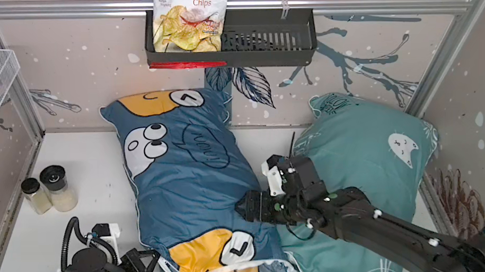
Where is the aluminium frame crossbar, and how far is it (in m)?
(438, 7), 0.953 m
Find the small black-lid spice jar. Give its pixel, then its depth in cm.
(30, 187), 97.5 cm
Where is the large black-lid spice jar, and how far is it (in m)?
(53, 177), 0.971 m
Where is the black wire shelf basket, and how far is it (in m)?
(235, 37), 1.078 m
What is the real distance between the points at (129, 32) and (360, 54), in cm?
64.7
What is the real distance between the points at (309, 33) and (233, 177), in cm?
39.8
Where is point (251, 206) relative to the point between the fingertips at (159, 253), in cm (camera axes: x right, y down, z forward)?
19.3, -10.0, -1.0
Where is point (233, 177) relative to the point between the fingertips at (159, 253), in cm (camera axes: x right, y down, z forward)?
16.6, -15.7, 11.5
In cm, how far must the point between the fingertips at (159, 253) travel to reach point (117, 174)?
37.4
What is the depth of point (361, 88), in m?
1.178
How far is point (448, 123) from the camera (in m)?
1.106
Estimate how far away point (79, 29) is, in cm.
102.4
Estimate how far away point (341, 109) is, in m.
1.093
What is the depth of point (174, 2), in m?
0.861
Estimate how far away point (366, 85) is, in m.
1.174
